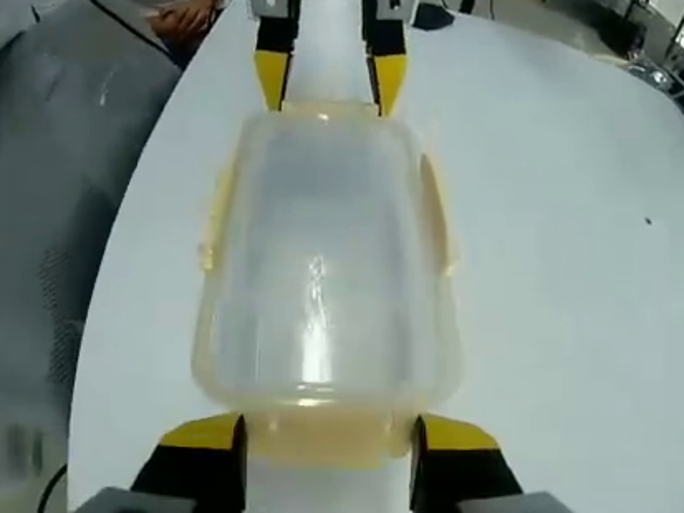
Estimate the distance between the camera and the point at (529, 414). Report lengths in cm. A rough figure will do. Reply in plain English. The point at (529, 414) sits about 21 cm away.
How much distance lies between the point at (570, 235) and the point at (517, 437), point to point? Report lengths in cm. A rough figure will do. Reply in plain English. Approximately 20 cm.
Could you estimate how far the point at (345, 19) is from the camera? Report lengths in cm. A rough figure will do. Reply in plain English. Its depth is about 47 cm.
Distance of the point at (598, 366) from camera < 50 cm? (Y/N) Y
